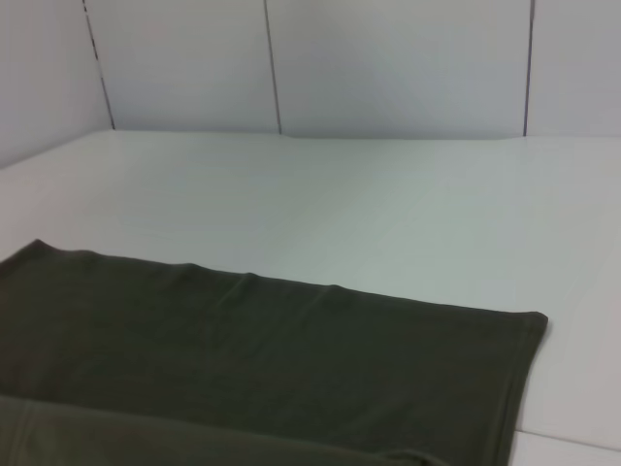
Q1. Quick one: depth of pixel (361, 84), in centimeters?
A1. 88.3

Q2. Pixel (495, 282) is how far from the camera, in centimeters?
A2. 49.3

Q3. In the actual world, pixel (138, 39) is how far from pixel (108, 383), in centimeters?
A3. 77.6

Q4. From pixel (58, 232), how far is pixel (361, 84), in centimeters?
A4. 47.1

Q5. Could you tell me how far apart pixel (495, 282) and pixel (571, 56) really are, in centimeters?
A5. 42.5

Q6. What's the camera's distance to pixel (108, 383), in centimeters?
A6. 41.6

Q7. What's the z-distance of pixel (571, 56) from the camera, in centimeters?
A7. 76.8

